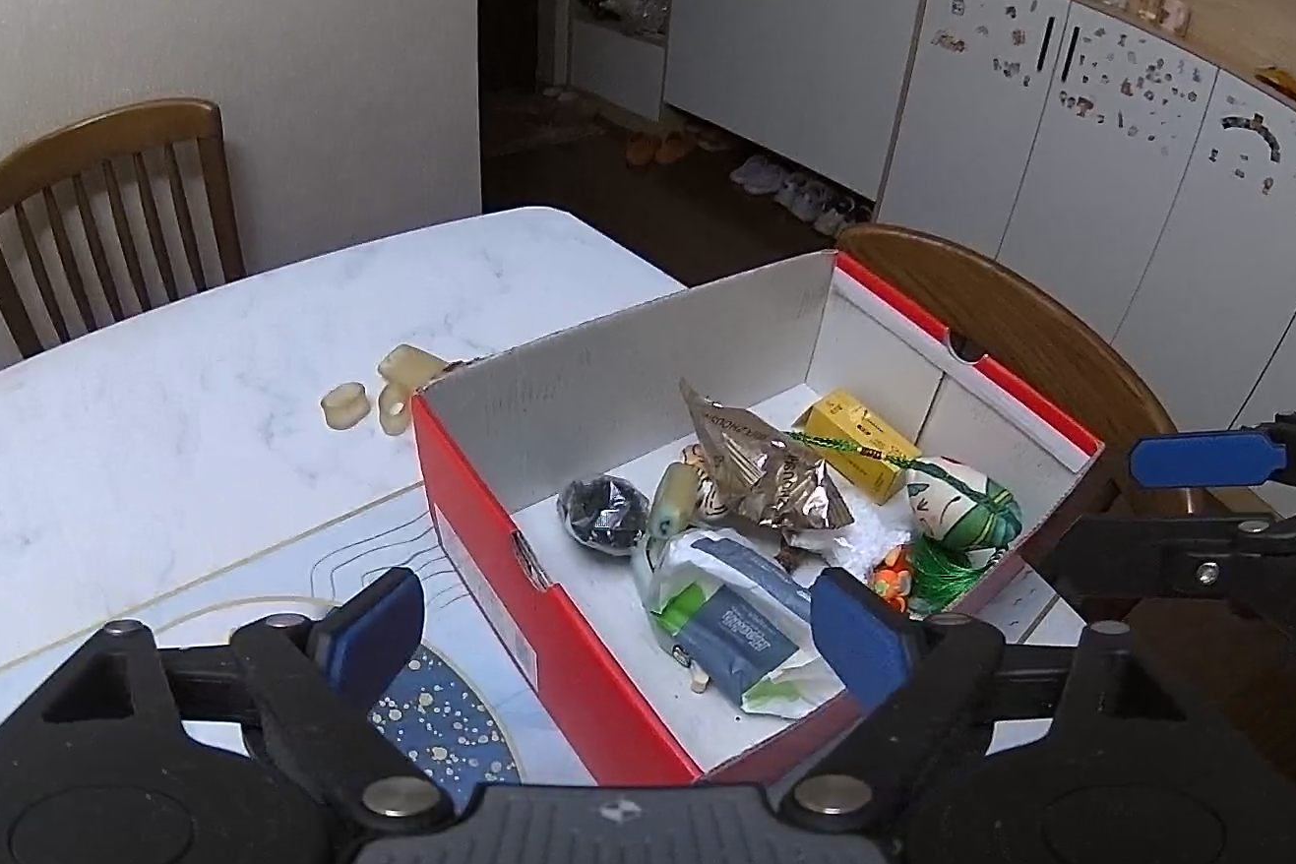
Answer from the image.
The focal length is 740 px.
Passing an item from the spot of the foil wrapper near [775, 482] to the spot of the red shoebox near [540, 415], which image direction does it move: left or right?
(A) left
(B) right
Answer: (A) left
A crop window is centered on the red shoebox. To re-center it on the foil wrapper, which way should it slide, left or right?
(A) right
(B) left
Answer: (A) right
